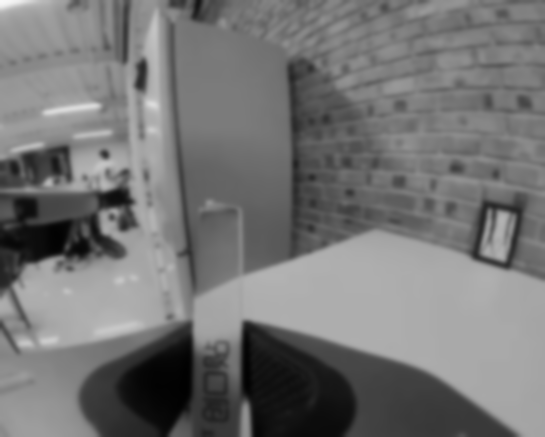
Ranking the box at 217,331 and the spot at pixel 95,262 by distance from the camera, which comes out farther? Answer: The spot at pixel 95,262
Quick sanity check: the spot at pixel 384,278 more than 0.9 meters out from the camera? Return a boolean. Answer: False
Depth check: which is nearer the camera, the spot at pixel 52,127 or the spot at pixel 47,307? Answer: The spot at pixel 47,307
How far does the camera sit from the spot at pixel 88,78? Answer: 2.06 meters
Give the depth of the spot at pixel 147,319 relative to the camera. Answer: 1.08 meters
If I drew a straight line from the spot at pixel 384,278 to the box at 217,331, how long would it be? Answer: 0.41 meters
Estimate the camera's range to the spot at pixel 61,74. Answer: 1.63 meters
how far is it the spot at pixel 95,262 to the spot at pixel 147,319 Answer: 1.41 meters
